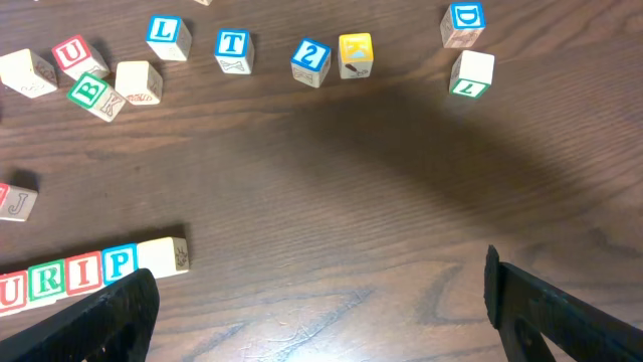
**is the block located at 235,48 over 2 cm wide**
yes

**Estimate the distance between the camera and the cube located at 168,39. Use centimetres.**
31.3 cm

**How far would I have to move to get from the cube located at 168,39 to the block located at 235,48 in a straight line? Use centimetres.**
6.7 cm

